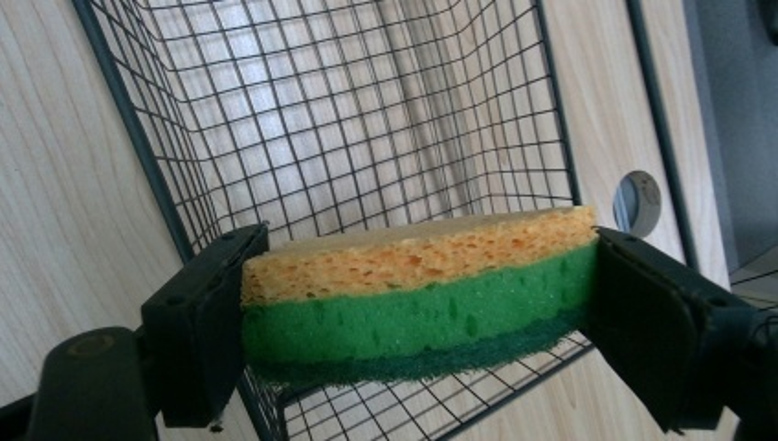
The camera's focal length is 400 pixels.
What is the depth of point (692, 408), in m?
0.064
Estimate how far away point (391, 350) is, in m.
0.068
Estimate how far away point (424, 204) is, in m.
0.219
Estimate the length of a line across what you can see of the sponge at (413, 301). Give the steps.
Physical size: about 7.1 cm
Edges: (243, 325), (594, 277)
Size in the image = sqrt((594 - 243)^2 + (325 - 277)^2) = 354 px
